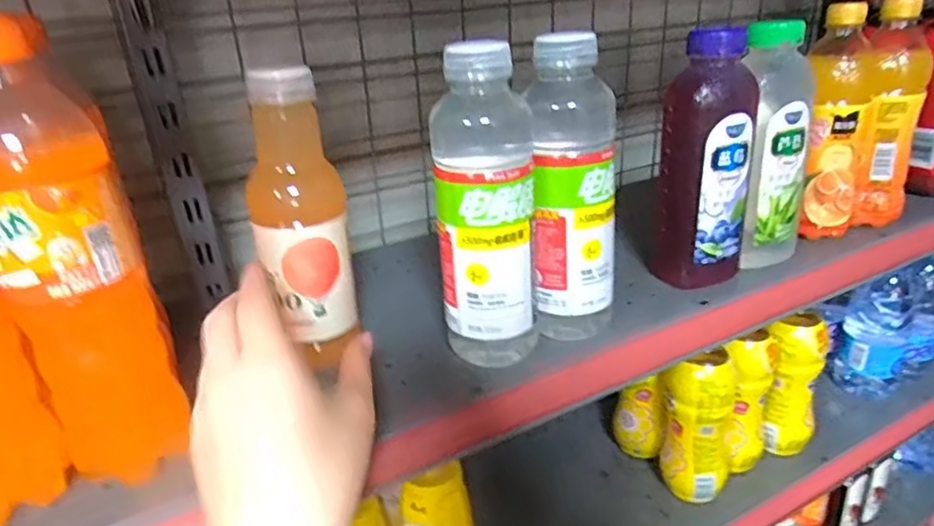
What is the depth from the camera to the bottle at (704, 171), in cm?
49.1
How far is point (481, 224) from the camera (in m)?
0.37
